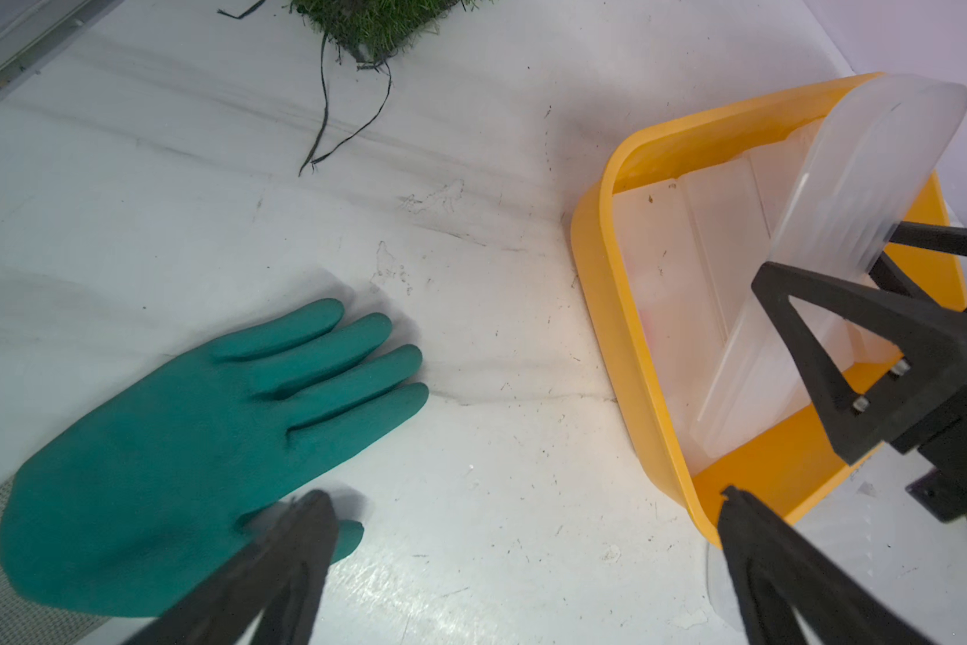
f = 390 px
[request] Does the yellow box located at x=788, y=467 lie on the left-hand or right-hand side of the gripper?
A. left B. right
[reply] B. right
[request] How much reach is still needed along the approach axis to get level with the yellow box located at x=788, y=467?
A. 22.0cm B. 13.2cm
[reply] B. 13.2cm
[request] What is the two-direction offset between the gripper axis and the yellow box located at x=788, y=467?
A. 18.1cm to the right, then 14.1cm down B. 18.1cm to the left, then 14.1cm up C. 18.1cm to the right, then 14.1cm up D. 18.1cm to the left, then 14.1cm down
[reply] A. 18.1cm to the right, then 14.1cm down
